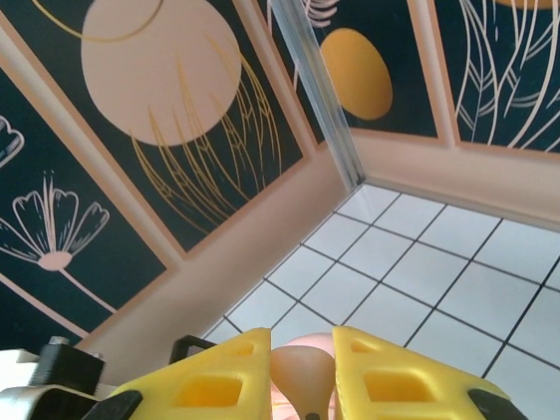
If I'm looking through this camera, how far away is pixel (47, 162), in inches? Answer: 22.2 inches
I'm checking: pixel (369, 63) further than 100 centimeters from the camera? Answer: No
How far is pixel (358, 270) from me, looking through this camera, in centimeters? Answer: 66.4 centimeters
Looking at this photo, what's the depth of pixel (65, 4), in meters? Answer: 0.529 meters
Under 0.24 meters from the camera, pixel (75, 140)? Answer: No
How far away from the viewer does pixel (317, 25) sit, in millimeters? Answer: 704 millimeters
